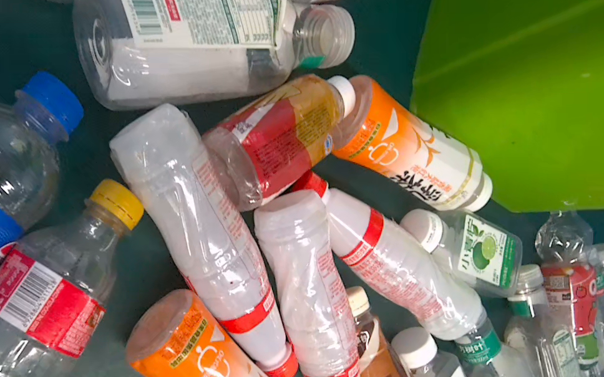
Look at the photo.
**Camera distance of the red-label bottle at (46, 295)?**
approx. 7.8 inches

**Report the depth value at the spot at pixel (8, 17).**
approx. 10.0 inches

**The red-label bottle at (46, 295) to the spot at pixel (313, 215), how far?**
approx. 6.7 inches

